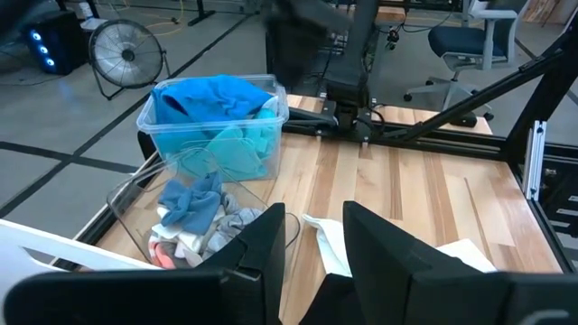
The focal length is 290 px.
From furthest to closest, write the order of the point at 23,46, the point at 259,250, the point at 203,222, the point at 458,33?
the point at 23,46, the point at 458,33, the point at 203,222, the point at 259,250

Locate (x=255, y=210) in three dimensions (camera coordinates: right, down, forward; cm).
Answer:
(-5.6, 7.1, 46.0)

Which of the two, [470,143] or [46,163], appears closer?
[470,143]

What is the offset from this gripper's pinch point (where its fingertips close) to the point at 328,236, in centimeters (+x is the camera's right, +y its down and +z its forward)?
(5.2, 10.0, 37.8)

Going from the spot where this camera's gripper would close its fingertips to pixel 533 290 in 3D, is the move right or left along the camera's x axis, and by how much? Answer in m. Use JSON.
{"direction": "right", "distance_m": 0.020}

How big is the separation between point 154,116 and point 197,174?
13.1 centimetres

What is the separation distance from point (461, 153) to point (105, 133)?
2234mm

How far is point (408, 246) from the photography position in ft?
0.229

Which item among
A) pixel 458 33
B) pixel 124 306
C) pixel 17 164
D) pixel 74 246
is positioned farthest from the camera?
pixel 458 33

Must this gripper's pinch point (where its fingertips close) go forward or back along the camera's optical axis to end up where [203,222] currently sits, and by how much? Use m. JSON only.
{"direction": "forward", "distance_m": 0.311}

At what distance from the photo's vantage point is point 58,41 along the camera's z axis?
8.637 feet

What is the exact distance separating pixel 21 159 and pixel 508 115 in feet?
11.402

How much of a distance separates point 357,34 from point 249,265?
0.558m

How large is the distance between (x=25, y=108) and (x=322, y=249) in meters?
2.940

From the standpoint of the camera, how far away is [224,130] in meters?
0.498

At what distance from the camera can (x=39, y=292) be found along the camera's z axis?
1.36 inches

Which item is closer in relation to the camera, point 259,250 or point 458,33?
point 259,250

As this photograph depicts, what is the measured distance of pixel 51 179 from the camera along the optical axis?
5.644 ft

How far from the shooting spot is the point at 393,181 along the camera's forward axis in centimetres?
59.5

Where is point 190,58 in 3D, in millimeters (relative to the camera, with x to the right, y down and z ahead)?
(-1038, -1102, 2997)

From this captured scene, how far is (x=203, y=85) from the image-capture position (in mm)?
590

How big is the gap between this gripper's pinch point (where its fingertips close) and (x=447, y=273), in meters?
0.056

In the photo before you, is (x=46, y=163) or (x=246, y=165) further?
(x=46, y=163)

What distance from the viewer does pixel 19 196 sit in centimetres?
162.1

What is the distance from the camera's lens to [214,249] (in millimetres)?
411

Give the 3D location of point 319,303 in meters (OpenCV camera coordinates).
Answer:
(0.039, 0.191, 0.402)

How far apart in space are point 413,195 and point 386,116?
0.287 metres
